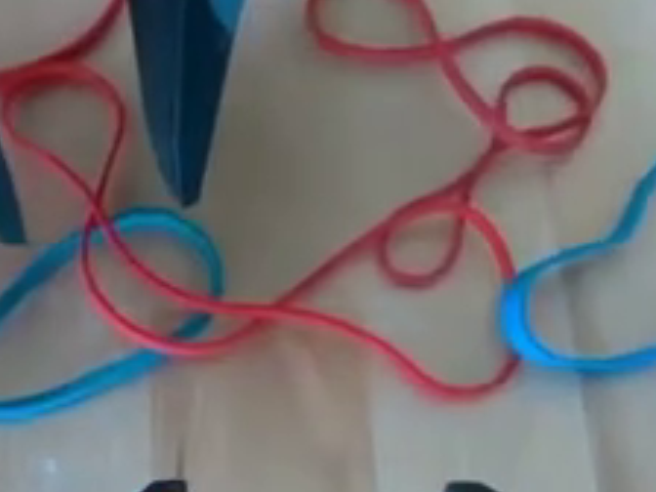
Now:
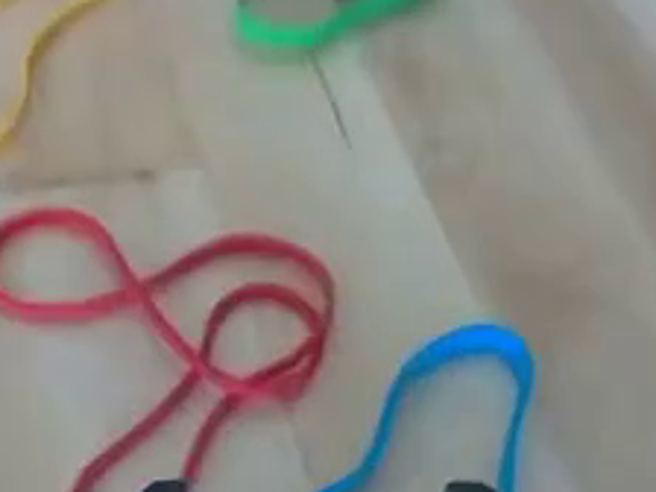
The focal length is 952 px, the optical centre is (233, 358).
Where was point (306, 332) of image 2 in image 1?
[575, 110]
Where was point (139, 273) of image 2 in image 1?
[442, 34]
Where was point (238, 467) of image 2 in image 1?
[501, 211]
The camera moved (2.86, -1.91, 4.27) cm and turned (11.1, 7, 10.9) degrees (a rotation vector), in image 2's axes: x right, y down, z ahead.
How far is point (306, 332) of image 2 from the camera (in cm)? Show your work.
Match in image 1: (575, 110)
Lens distortion: small
With the camera's turn undone = (575, 110) rotated by (-11.1, -7, -10.9) degrees = (407, 259)
Disparity in x = 407 − 306 = 101 px
Pixels from centre = 407 − 233 = 174 px
Depth = (focal length × move right − pixels from centre × move ahead) ÷ disparity = (952 × 2.86 − 174 × 4.27) ÷ 101 = (2722.72 − 742.98) ÷ 101 = 1979.74 ÷ 101 = 19.6 cm
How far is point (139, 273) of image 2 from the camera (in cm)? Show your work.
Match in image 1: (442, 34)
Lens distortion: small
With the camera's turn undone = (442, 34) rotated by (-11.1, -7, -10.9) degrees = (272, 211)
Disparity in x = 272 − 139 = 133 px
Pixels from centre = 272 − 233 = 39 px
Depth = (focal length × move right − pixels from centre × move ahead) ÷ disparity = (952 × 2.86 − 39 × 4.27) ÷ 133 = (2722.72 − 166.53) ÷ 133 = 2556.19 ÷ 133 = 19.2 cm
